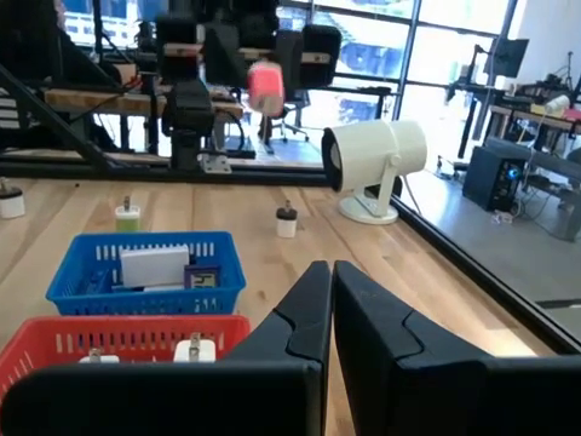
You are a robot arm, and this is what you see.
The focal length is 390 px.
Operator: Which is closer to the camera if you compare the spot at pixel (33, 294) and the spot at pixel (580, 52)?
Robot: spot at pixel (33, 294)
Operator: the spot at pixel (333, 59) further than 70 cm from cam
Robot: Nope.
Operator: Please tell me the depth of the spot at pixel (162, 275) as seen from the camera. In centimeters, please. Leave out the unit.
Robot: 38.9
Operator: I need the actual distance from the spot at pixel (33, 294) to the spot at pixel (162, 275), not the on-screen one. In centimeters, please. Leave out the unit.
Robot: 12.8
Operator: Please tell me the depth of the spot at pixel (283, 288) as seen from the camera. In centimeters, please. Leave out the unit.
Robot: 44.9
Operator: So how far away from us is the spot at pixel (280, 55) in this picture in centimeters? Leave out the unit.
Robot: 39.9
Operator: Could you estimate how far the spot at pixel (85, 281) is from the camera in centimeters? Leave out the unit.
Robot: 37.5
